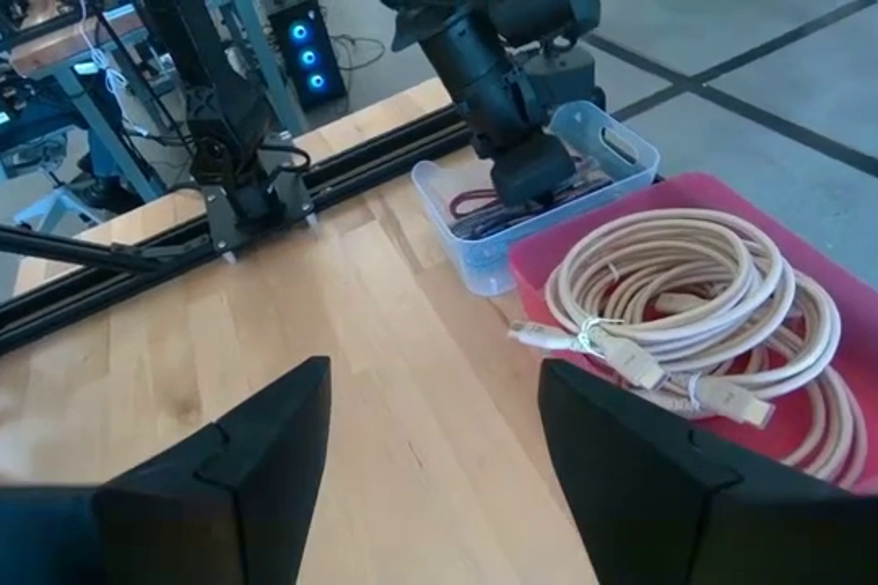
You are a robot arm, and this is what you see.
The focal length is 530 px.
[request] How far is the pink bin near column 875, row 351 laterally from where the fingertips are?
Options: right 30.7cm | left 30.7cm
[reply] right 30.7cm
[request] Robot self-check: advance 49cm in gripper direction; still short of the pink bin?
Options: No | Yes
[reply] No
